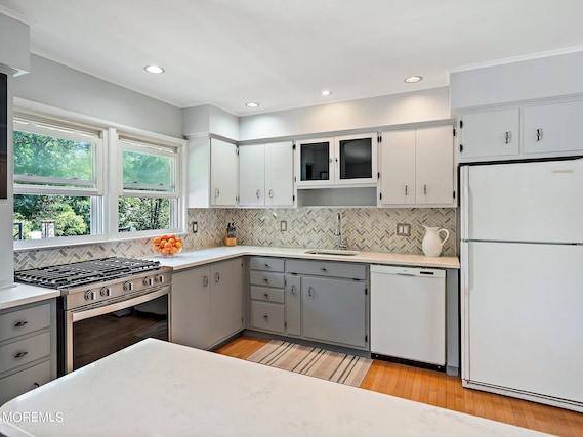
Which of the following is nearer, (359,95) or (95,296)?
(95,296)

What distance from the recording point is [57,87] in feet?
8.36

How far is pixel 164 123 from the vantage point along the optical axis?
3.53m

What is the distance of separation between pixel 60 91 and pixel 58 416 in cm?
263

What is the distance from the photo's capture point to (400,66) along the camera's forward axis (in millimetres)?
2690

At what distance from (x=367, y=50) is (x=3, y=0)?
2172 mm

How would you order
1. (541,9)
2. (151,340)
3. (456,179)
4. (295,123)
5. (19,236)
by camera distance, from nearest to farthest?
(151,340)
(541,9)
(19,236)
(456,179)
(295,123)

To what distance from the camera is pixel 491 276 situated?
260 cm

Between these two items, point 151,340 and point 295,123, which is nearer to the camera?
point 151,340

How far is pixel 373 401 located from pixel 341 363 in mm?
2514

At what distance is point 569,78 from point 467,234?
129 cm

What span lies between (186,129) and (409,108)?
7.60 ft

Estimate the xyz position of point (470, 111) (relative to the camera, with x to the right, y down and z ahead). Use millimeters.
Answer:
(1442, -866, 2757)

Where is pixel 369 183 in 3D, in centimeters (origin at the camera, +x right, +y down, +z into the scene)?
(78, -35, 345)

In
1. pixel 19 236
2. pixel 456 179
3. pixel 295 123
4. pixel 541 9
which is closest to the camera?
pixel 541 9

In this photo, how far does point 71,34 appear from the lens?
218 centimetres

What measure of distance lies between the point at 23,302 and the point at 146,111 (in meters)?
2.10

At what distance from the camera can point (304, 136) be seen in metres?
3.75

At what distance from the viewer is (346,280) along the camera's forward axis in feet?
10.6

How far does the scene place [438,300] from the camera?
2.87m

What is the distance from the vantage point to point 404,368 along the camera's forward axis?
3012 mm

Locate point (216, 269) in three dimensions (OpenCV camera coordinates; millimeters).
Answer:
(-734, 502, 3342)

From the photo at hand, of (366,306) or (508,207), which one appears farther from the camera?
(366,306)
